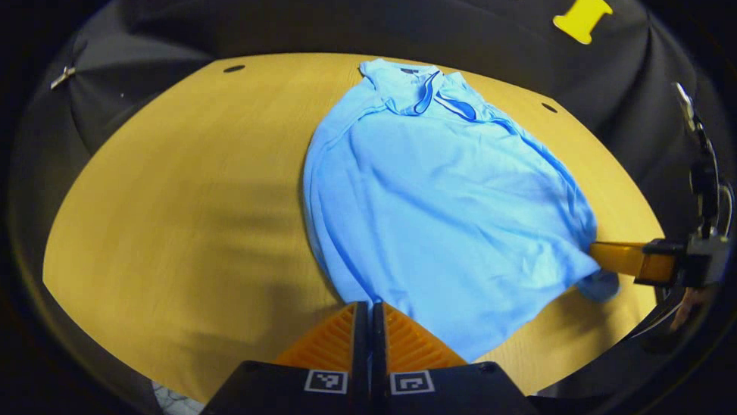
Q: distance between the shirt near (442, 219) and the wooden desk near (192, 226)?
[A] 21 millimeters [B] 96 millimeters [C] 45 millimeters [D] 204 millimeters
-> [D]
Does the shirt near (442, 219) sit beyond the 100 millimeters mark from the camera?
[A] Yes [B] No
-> [A]
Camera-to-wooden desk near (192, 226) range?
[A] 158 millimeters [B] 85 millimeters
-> [A]
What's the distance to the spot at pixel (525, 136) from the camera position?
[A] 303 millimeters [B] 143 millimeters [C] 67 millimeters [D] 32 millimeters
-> [A]
